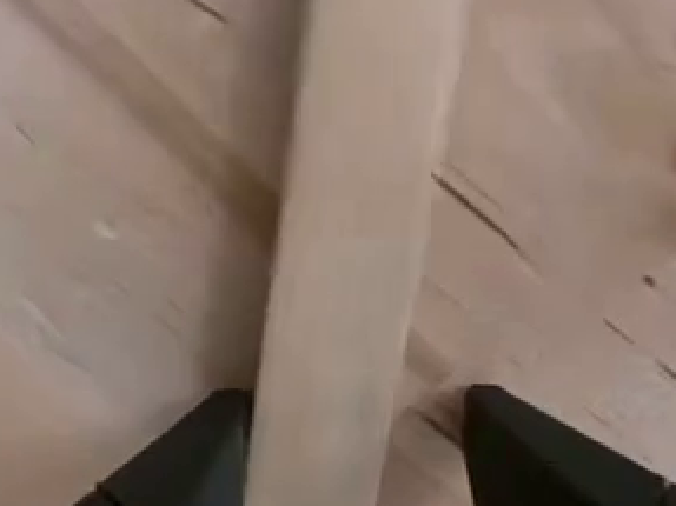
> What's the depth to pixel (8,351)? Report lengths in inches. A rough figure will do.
4 in
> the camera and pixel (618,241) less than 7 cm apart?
no
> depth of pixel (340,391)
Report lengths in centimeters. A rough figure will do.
10 cm
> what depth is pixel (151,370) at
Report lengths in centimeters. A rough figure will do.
11 cm
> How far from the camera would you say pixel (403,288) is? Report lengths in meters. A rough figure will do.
0.10 m
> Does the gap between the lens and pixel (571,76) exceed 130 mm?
no
